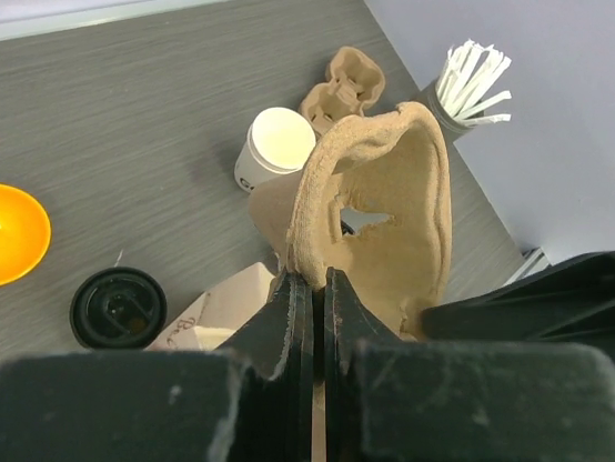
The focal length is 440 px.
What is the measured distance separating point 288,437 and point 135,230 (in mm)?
564

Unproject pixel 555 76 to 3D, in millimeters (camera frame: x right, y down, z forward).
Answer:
(438, -274, 739)

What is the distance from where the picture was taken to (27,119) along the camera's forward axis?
0.563 meters

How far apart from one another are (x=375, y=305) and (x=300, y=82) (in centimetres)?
64.8

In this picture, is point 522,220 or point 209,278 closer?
point 209,278

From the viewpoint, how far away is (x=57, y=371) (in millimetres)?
34

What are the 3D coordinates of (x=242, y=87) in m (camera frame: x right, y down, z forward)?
(-0.106, -0.237, 0.715)

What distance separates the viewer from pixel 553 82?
0.745m

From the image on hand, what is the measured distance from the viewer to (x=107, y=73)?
625mm

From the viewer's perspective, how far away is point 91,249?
1.805 feet

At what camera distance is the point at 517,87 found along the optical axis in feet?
2.614

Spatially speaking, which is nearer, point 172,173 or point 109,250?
point 109,250

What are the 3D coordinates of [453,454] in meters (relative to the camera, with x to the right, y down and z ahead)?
(0.010, 0.015, 0.029)

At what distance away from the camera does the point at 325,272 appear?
0.129m

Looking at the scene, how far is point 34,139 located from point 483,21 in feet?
2.506

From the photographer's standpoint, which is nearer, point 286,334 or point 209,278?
point 286,334

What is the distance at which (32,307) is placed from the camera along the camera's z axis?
507 mm

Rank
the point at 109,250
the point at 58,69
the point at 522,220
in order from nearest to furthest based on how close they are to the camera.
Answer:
the point at 109,250, the point at 58,69, the point at 522,220

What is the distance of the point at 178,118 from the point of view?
0.651 metres

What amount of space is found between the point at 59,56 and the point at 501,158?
80.3 centimetres

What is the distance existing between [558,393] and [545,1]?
864mm

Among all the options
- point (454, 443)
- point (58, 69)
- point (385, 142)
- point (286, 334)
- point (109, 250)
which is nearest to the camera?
point (454, 443)
